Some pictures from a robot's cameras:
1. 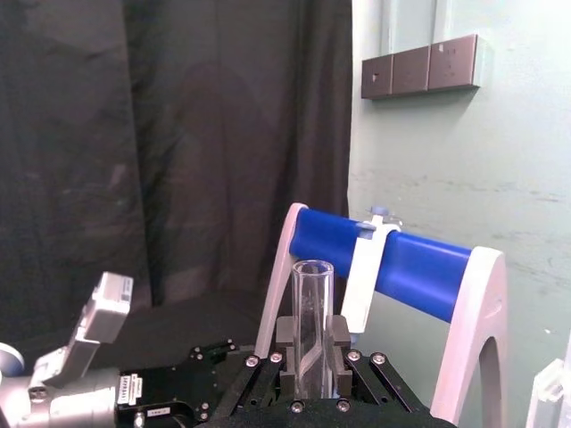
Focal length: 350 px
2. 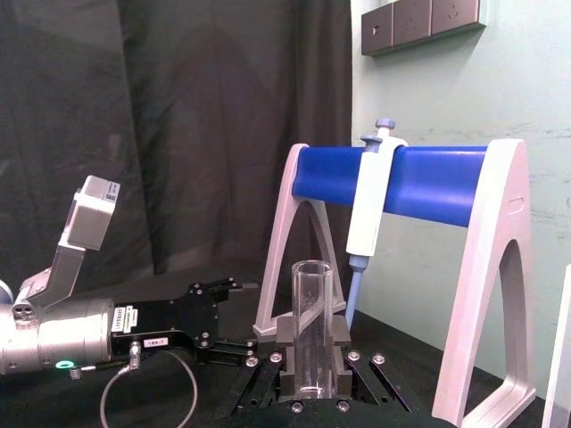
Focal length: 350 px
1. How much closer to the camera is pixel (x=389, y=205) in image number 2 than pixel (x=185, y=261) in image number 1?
45.5 centimetres
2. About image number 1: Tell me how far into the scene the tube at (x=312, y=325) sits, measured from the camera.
13.9 centimetres
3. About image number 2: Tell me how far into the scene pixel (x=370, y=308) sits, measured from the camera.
97.3 centimetres
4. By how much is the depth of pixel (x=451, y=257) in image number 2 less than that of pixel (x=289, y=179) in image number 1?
11.9 centimetres
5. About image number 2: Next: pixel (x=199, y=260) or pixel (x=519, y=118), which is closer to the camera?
pixel (x=519, y=118)
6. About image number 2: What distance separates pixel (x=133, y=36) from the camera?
64.4 centimetres
